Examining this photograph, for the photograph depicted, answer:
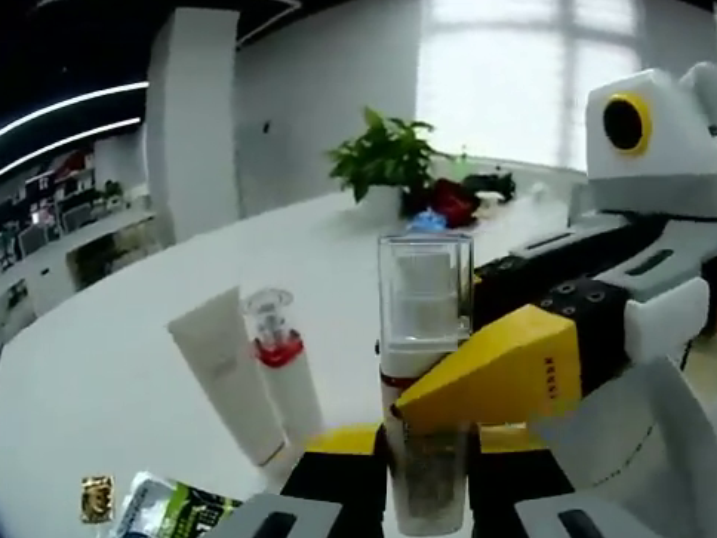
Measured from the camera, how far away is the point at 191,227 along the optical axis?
99.71 inches

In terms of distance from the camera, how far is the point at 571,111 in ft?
5.148

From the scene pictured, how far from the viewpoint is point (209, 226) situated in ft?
8.862

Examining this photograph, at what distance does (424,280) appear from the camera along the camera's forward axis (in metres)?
0.078

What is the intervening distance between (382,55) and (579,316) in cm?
275.4

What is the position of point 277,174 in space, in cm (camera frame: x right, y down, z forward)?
(-86.7, -98.2, 311.0)

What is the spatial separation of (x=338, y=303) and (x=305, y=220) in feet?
2.149

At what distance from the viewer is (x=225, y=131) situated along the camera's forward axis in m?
2.532

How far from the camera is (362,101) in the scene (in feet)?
7.872

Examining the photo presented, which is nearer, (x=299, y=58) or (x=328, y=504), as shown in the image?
(x=328, y=504)

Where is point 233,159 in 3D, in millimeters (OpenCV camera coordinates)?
(-1229, -1039, 2710)

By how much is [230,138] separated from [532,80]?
2.559 meters

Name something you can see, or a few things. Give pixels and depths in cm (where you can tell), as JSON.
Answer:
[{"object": "green potted plant", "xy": [385, 162], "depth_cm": 89.0}, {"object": "wide white worktop", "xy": [135, 354]}, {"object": "white pillar", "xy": [190, 117], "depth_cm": 218.3}]

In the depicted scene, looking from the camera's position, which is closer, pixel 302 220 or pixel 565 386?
pixel 565 386

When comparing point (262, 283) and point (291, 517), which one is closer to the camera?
point (291, 517)

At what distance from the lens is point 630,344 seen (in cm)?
5.7

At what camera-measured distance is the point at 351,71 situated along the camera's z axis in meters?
2.347

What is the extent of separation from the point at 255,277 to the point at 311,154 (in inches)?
95.17
